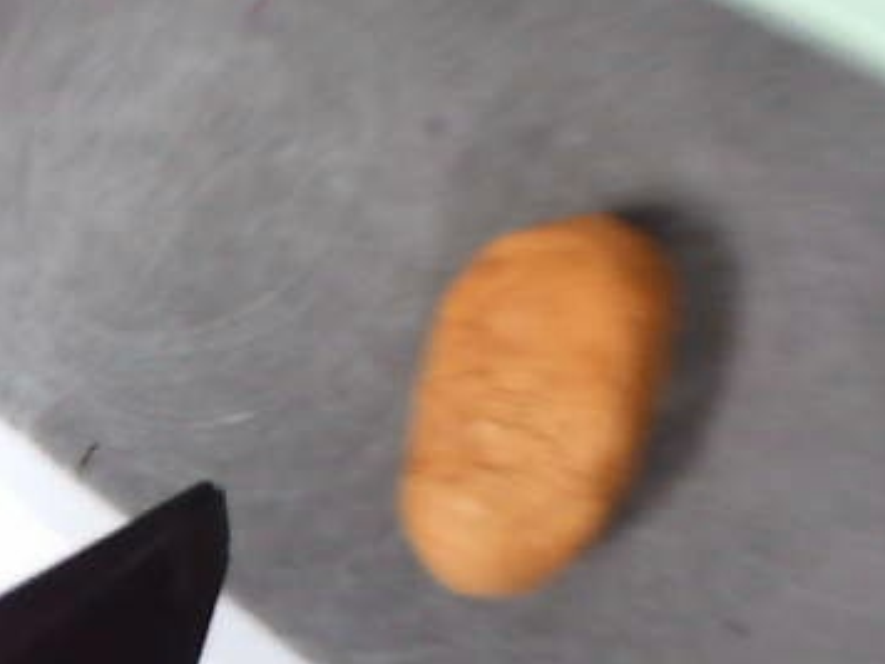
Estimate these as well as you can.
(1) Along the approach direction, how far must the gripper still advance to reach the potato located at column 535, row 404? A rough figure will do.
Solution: ~11 centimeters
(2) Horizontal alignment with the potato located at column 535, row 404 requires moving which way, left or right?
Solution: Left
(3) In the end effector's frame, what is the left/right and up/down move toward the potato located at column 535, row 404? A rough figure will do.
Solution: 2 centimeters left and 5 centimeters down
